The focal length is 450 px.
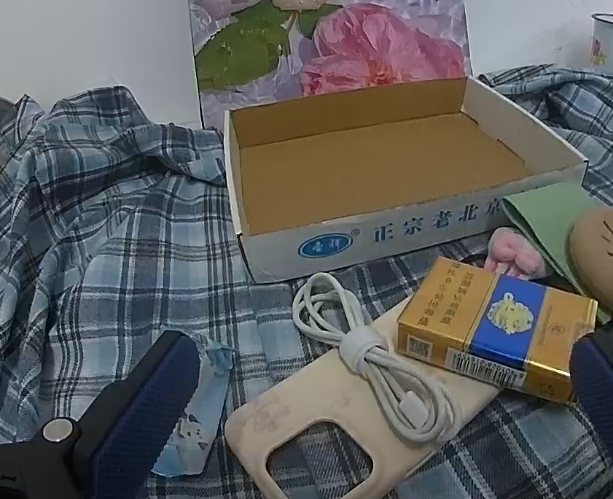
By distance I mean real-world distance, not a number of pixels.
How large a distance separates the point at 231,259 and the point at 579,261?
0.217 m

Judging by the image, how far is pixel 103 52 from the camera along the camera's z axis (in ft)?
1.562

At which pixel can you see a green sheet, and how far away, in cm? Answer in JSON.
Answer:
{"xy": [547, 209], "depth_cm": 23.7}

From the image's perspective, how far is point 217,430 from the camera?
0.652ft

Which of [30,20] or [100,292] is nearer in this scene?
[100,292]

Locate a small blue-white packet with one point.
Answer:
(197, 414)

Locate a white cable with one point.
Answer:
(386, 355)

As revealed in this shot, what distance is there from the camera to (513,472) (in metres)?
0.154

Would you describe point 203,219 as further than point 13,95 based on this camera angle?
No

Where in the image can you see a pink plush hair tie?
(514, 253)

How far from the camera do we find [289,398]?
0.195 metres

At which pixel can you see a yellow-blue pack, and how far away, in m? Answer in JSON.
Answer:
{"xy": [496, 326], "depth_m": 0.179}

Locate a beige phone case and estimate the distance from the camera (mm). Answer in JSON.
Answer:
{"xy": [255, 424], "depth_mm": 187}

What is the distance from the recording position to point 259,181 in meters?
0.357

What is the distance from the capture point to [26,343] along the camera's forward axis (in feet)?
0.753

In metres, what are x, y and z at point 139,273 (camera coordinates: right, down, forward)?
(-0.113, 0.017, 0.288)

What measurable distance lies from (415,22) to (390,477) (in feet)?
1.405

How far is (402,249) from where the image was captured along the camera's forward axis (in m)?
0.272

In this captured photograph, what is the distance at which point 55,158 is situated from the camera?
338mm

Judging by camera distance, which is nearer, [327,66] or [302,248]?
[302,248]

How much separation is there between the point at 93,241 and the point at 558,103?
1.449 feet

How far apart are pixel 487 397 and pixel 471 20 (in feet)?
1.711

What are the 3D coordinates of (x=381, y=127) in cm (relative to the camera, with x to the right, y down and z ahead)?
(6.9, -11.4, 40.6)
